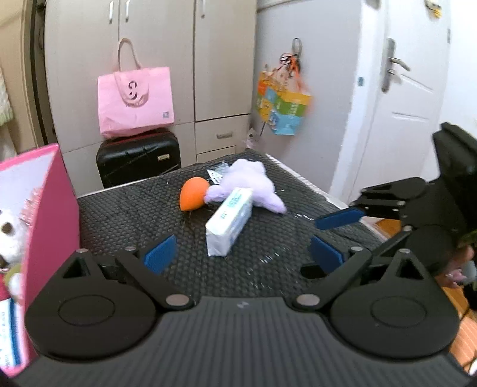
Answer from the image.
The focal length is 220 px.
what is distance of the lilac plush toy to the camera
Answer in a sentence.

The lilac plush toy sits about 317 mm away.

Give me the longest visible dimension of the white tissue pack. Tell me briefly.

About 92 mm, I think.

